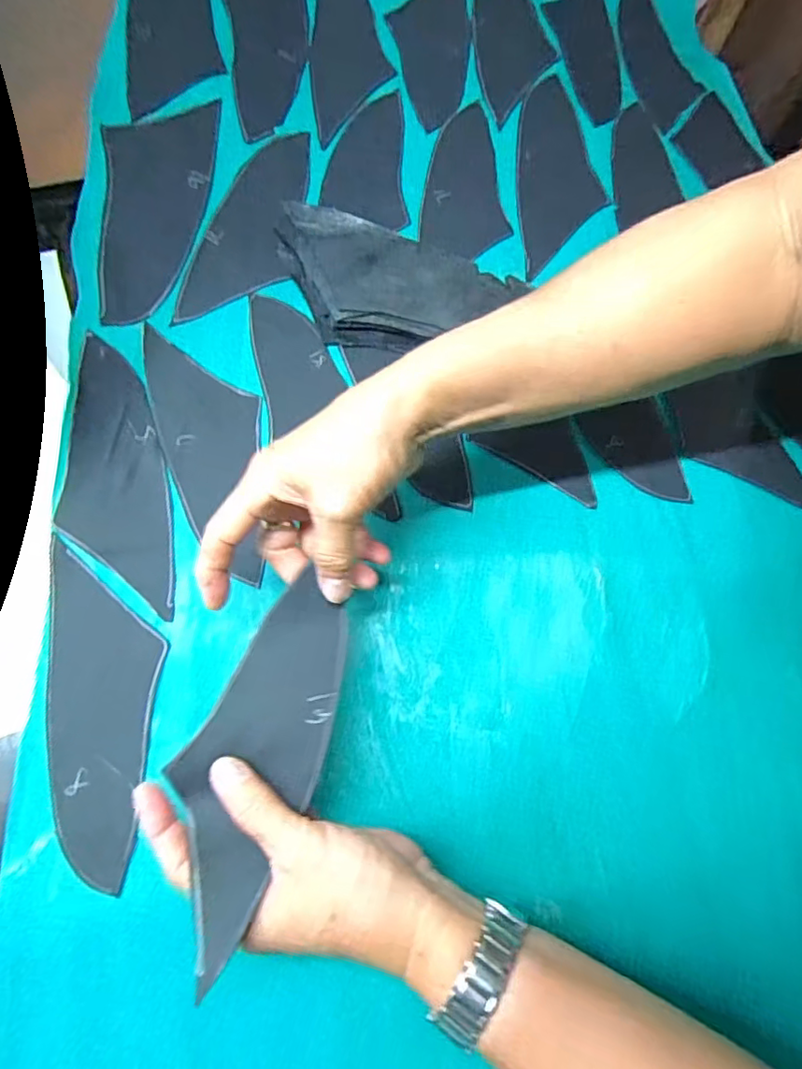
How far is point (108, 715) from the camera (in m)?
0.349
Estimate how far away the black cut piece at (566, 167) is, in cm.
47.8
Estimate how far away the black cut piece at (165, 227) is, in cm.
43.2
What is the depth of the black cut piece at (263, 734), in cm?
29.2
